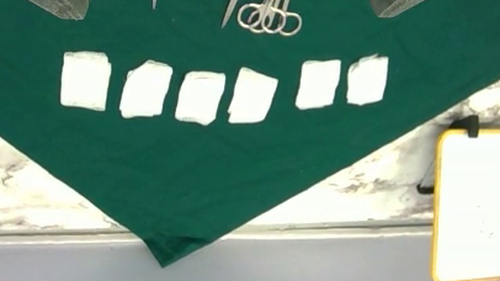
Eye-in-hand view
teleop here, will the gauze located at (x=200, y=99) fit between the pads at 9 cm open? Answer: Yes
